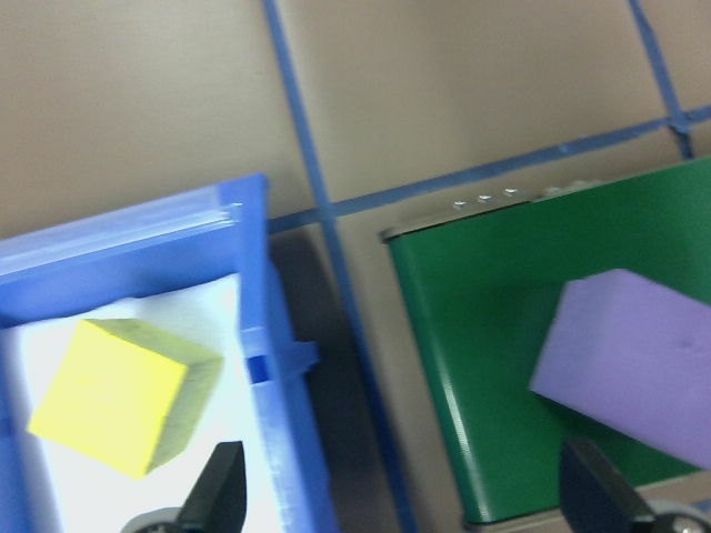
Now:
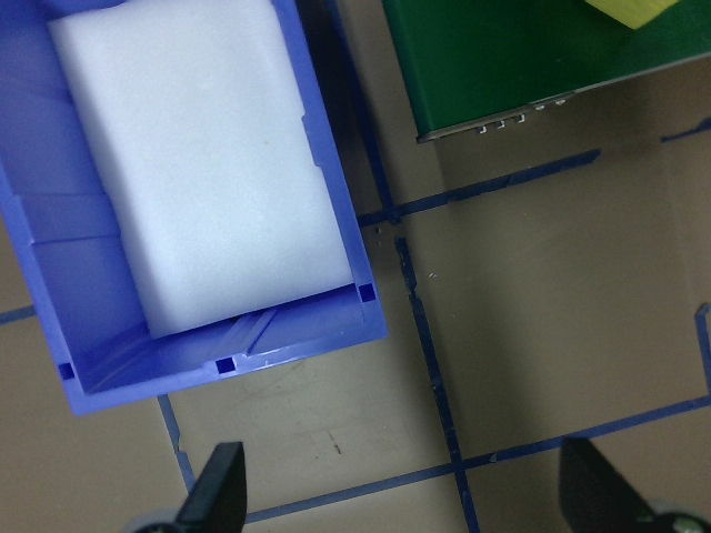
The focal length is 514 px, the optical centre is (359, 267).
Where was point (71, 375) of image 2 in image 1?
out of view
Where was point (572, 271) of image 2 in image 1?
out of view
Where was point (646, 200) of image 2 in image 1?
out of view
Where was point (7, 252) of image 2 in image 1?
out of view
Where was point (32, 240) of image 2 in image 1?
out of view
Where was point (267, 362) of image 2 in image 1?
out of view
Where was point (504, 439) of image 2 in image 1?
out of view
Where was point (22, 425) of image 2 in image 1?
out of view
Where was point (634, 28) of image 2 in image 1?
out of view
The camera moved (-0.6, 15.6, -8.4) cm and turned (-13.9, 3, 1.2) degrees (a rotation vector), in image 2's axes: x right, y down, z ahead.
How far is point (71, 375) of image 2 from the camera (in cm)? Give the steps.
Same point in image 1: out of view, so can't triangulate
Depth ≈ 31.0 cm
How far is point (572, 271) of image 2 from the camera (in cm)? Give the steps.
Same point in image 1: out of view, so can't triangulate
Depth ≈ 44.4 cm
